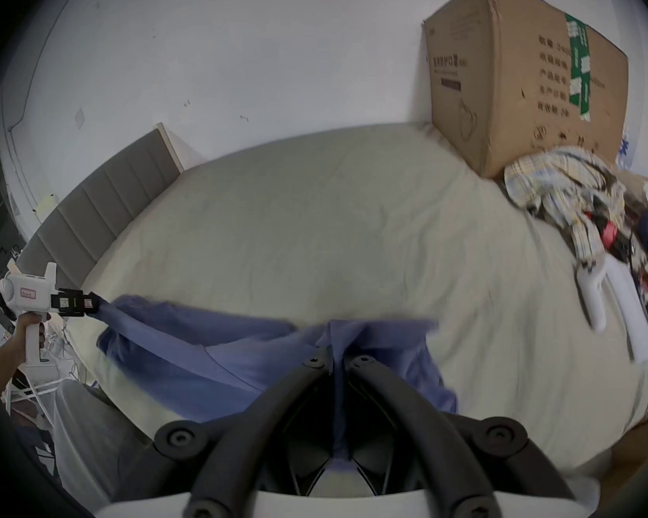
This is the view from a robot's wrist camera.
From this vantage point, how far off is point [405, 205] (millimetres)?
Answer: 406 mm
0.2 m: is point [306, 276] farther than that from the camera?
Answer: yes
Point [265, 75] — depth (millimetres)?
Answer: 788 mm
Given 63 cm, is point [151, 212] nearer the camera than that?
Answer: no
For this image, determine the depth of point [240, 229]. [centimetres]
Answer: 48.0 cm
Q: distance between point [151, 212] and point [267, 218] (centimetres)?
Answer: 74.7 cm
